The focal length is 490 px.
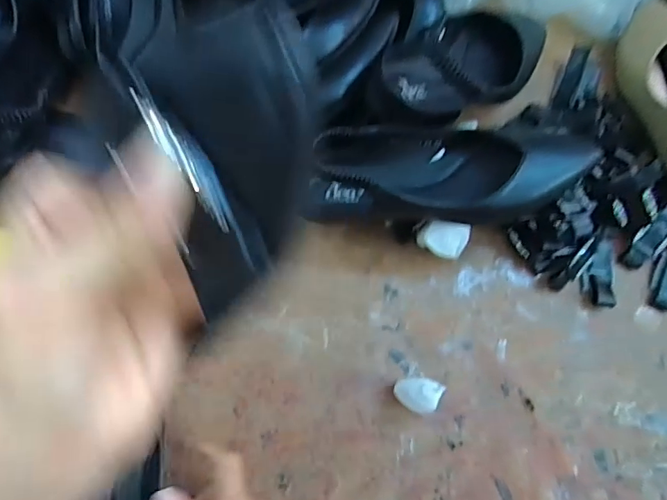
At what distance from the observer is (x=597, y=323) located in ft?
1.52

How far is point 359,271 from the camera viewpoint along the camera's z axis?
45.5 cm

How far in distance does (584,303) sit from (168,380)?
0.42 meters

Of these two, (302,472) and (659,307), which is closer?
(302,472)

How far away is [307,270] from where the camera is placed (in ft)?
1.47

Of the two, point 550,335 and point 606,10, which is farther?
point 606,10

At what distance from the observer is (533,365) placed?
1.442ft

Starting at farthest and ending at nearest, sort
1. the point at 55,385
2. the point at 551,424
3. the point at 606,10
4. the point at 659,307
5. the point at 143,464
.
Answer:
the point at 606,10, the point at 659,307, the point at 551,424, the point at 143,464, the point at 55,385

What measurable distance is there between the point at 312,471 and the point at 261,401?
0.07 meters

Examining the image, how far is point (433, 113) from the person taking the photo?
1.419 ft

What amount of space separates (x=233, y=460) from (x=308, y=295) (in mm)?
157

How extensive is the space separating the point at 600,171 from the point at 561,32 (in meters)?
0.22

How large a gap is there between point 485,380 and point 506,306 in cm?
7.2

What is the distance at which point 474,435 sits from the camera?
41.4cm

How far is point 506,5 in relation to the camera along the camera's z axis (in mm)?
553

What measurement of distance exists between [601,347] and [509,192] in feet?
0.58

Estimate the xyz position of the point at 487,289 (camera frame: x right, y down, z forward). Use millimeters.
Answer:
(141, 39, 463)

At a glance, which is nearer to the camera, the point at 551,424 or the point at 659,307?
the point at 551,424

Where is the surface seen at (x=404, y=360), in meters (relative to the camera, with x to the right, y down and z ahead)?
(0.062, 0.100, 0.431)

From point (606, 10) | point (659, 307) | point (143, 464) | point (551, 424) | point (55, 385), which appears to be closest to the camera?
point (55, 385)

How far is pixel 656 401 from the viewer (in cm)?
44.1

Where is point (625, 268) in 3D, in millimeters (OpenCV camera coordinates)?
(274, 21, 484)

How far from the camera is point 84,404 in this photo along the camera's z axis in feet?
0.45
